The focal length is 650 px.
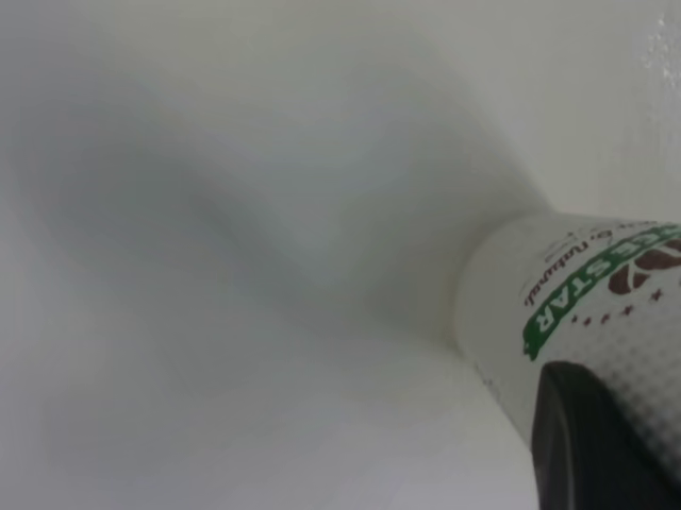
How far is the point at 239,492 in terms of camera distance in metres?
0.225

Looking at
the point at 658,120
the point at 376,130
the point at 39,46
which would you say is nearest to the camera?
the point at 39,46

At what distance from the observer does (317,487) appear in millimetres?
231

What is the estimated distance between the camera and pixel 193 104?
21.2 centimetres

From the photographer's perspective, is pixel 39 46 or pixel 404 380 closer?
pixel 39 46

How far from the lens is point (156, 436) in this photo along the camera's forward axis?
0.711ft

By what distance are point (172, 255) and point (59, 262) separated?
0.112 ft

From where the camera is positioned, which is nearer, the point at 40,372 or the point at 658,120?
the point at 40,372

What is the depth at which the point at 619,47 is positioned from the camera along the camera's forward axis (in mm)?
245

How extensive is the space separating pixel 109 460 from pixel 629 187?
0.689 feet

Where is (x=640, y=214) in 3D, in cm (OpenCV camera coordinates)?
(11.2, -1.9, 25.2)

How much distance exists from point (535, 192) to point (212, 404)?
0.137 metres

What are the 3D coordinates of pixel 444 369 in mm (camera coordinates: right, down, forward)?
(35, 39, 239)

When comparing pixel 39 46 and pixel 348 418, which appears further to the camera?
pixel 348 418

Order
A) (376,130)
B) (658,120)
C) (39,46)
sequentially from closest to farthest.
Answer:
(39,46) → (376,130) → (658,120)

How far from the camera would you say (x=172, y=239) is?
0.213 meters

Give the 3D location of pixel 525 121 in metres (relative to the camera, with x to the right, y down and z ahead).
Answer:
(0.065, -0.052, 0.239)

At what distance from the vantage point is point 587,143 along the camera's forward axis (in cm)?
24.5

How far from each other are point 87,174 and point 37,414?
0.255ft

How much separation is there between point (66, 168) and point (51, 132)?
0.012m

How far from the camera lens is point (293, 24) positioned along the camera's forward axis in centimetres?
21.7

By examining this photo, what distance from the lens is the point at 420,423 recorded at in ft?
0.782

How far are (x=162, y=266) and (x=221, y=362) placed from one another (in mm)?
38
